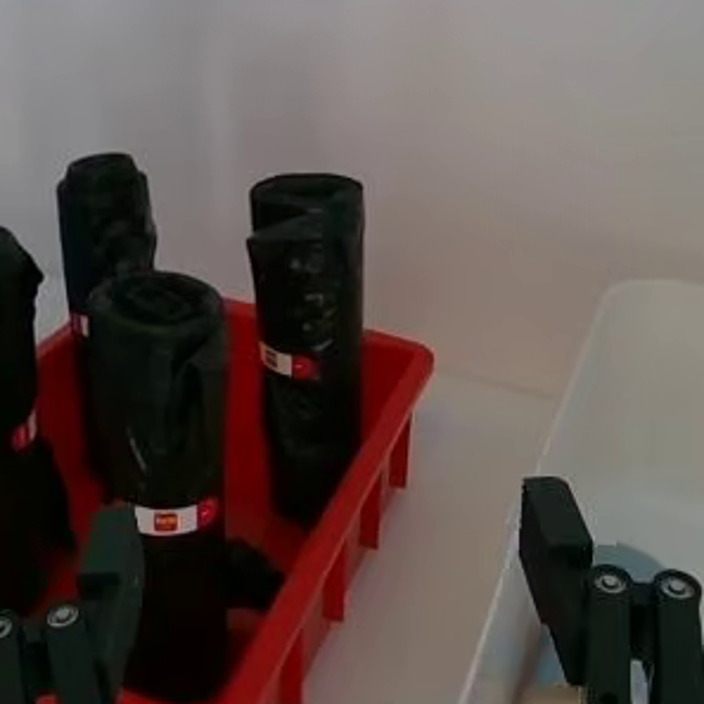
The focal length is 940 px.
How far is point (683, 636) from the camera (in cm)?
13.4
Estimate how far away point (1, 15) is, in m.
0.601
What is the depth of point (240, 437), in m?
0.464
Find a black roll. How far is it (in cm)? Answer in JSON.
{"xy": [304, 214], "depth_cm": 36.9}
